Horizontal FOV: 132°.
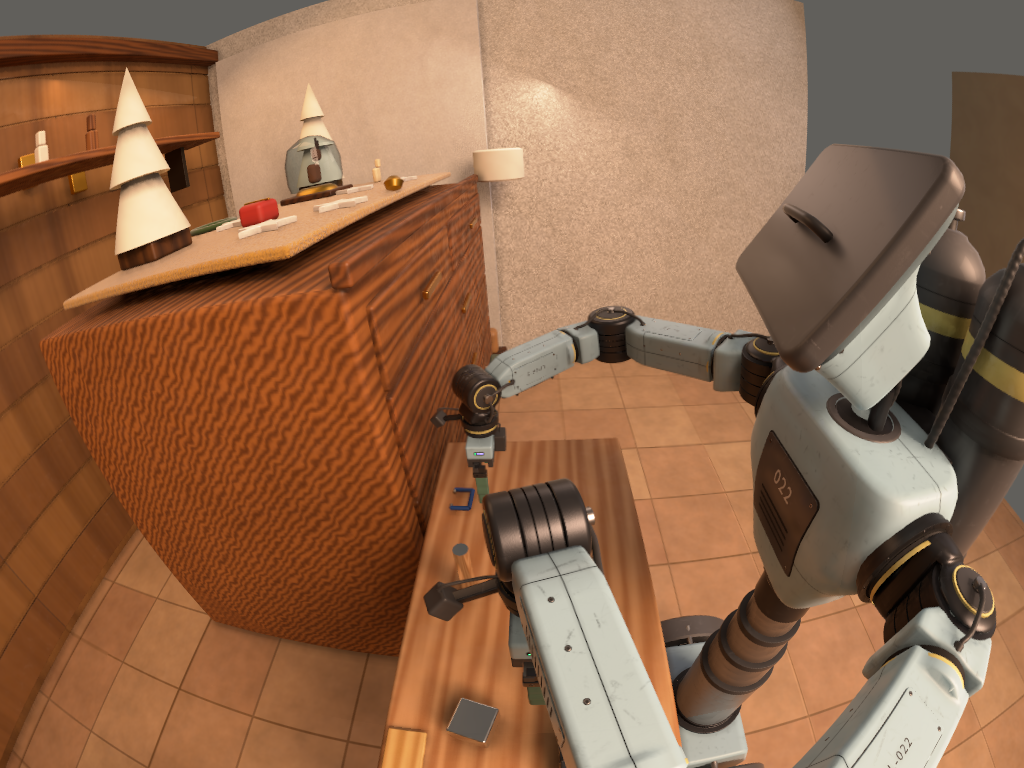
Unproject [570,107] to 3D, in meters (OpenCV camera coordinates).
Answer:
(0.357, -1.688, 2.344)

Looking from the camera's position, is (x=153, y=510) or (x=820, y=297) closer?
(x=820, y=297)

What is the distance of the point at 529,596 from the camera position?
244 millimetres

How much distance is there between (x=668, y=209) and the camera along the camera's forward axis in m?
2.641

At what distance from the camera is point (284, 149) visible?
2405 millimetres

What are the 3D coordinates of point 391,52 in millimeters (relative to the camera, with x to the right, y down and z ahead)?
(-729, -2006, 2106)

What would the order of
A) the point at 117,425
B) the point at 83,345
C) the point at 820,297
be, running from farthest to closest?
the point at 117,425 > the point at 83,345 > the point at 820,297

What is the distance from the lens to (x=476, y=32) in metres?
2.047

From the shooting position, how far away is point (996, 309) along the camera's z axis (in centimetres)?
24.3

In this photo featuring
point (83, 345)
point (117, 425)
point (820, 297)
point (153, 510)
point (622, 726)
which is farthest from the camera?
point (153, 510)

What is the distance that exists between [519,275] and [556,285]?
10.21 inches

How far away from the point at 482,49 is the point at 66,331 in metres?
2.562

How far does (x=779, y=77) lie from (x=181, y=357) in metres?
3.424

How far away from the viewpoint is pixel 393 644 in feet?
4.183

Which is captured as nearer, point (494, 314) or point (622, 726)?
point (622, 726)

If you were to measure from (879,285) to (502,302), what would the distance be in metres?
2.868

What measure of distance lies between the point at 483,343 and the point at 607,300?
109.7 cm

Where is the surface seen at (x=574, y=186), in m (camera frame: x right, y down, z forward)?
(0.394, -1.246, 2.605)

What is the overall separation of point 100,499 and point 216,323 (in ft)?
6.341

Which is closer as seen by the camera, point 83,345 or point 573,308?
point 83,345

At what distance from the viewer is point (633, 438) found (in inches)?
92.61

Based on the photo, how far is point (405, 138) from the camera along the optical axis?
239.9 centimetres

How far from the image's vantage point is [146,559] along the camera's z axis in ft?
5.328
